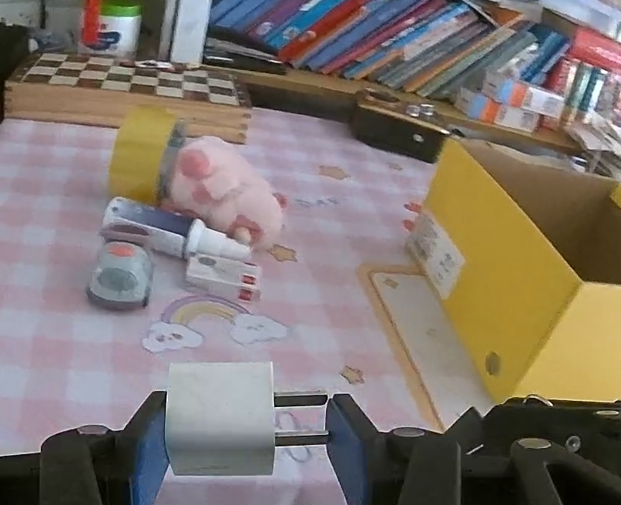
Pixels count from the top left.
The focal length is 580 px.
Give the 3D distance separating the small flat box near [223, 277] and the wooden chess board near [129, 85]. No need to be exact. -> Around 33 cm
Quick one: how much further out is pixel [26, 166] than the white plug charger near [220, 421]? No need to be exact. -> Around 38 cm
What's the range from the camera to the small flat box near [223, 277]? No need to be exact. -> Around 42 cm
Please report the distance between the lens and pixel [75, 230]. No need to be exact. -> Around 44 cm
what depth is the gray toy car near [119, 282] at
No need to be exact. -> Around 37 cm
